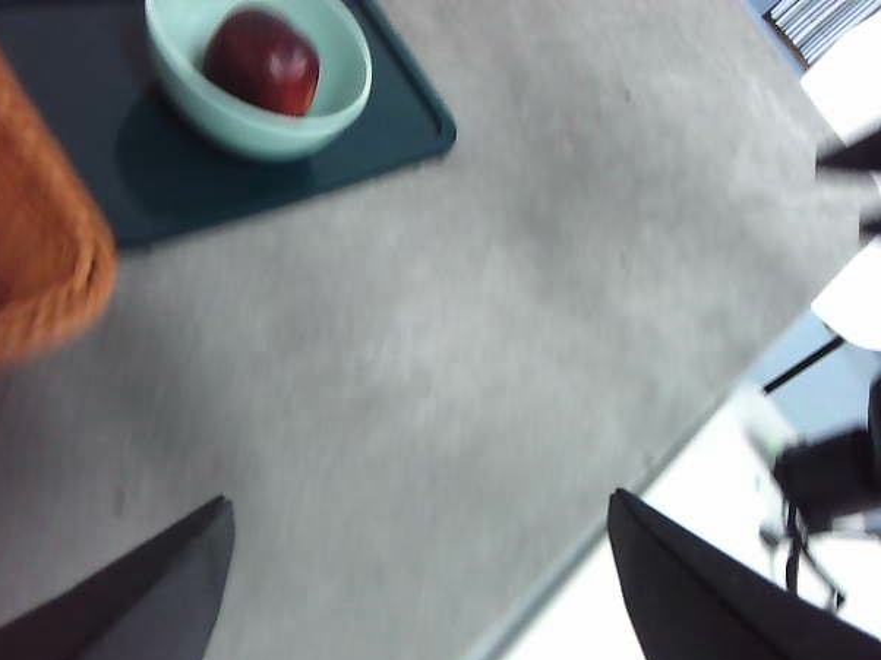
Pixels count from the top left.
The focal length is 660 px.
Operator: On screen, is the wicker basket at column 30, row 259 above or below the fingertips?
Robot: above
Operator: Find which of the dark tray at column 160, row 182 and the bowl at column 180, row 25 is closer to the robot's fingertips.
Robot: the dark tray
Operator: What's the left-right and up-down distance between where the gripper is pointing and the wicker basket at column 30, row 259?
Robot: left: 16.2 centimeters, then up: 1.1 centimeters
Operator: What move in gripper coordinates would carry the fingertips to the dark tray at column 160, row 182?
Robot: left: 14.0 centimeters, then up: 3.2 centimeters, then forward: 25.6 centimeters
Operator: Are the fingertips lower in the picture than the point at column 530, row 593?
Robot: no
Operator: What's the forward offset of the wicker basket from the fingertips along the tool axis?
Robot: 16.4 centimeters
